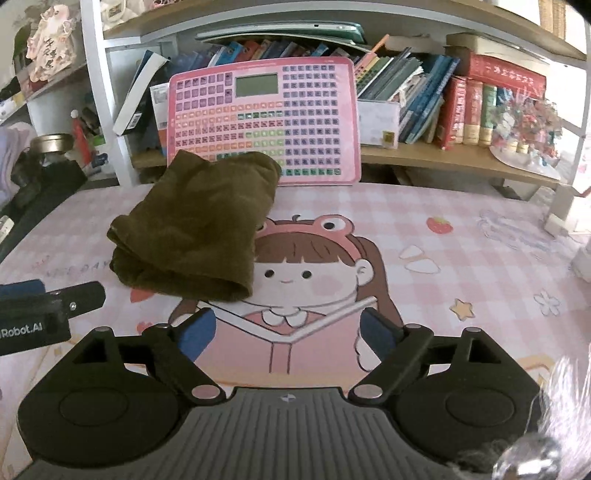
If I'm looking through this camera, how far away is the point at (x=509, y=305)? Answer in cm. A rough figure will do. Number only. 21
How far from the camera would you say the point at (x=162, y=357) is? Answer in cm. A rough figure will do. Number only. 7
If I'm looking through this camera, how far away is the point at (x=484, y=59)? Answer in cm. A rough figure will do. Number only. 31
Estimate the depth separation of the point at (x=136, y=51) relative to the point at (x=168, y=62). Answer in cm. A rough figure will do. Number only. 7
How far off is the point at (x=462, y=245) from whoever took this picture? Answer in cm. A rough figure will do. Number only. 28
